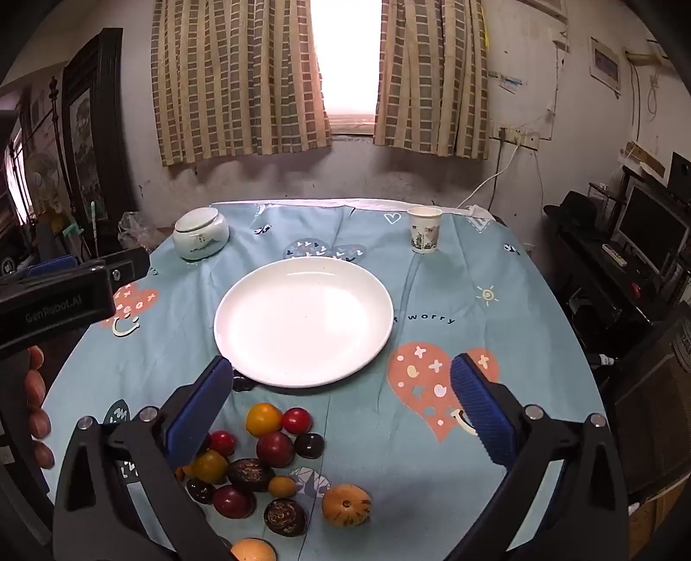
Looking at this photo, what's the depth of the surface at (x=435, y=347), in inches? Close to 13.5 in.
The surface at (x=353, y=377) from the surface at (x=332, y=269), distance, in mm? Approximately 202 mm.
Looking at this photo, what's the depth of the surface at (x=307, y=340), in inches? It's 14.1 in away.
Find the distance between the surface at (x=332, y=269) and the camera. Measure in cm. The surface at (x=332, y=269) sits about 45.6 cm away.
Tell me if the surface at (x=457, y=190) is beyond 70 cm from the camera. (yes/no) yes
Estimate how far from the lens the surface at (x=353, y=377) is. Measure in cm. I'd say 31.4 cm.
